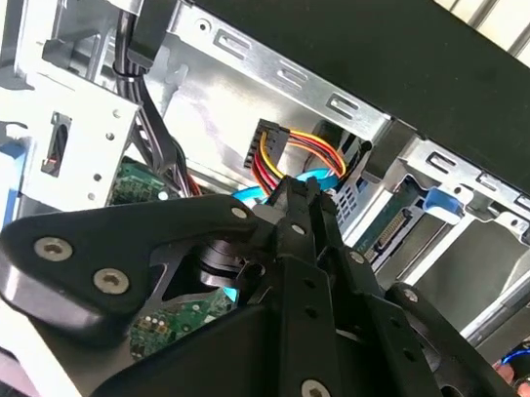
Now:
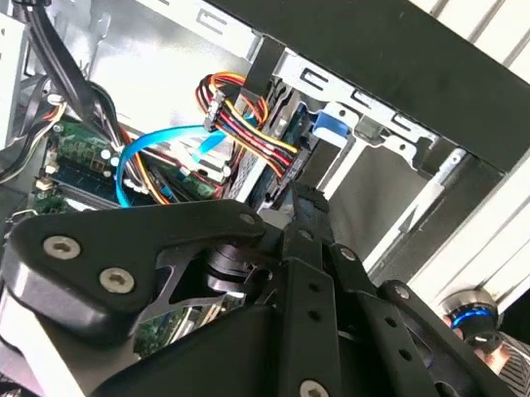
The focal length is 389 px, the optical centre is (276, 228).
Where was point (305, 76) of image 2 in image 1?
[431, 159]
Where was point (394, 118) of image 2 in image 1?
[518, 199]
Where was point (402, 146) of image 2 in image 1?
[514, 222]
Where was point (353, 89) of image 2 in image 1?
[480, 172]
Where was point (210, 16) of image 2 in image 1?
[342, 101]
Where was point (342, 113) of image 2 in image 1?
[457, 190]
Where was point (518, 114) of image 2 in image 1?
out of view
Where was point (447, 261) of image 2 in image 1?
hidden
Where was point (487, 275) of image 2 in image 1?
out of view
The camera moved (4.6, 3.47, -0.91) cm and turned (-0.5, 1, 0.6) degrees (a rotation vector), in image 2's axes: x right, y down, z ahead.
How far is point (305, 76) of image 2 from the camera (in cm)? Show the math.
Match in image 1: (431, 159)
Lens distortion: small
Corrected for the turn = (431, 159) rotated by (0.5, -1, -0.6) degrees = (423, 154)
Disparity in x = 423 - 305 = 118 px
Pixels from centre = 423 - 276 = 147 px
Depth = (focal length * move right - pixels from centre * move ahead) / disparity = (389 * 4.6 - 147 * (-0.91)) / 118 = (1789.4 - (-133.77)) / 118 = 1923.17 / 118 = 16.3 cm
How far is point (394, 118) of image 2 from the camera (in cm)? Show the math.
Match in image 1: (518, 199)
Lens distortion: small
Corrected for the turn = (518, 199) rotated by (0.5, -1, -0.6) degrees = (509, 193)
Disparity in x = 509 - 394 = 115 px
Pixels from centre = 509 - 276 = 233 px
Depth = (focal length * move right - pixels from centre * move ahead) / disparity = (389 * 4.6 - 233 * (-0.91)) / 115 = (1789.4 - (-212.03)) / 115 = 2001.43 / 115 = 17.4 cm
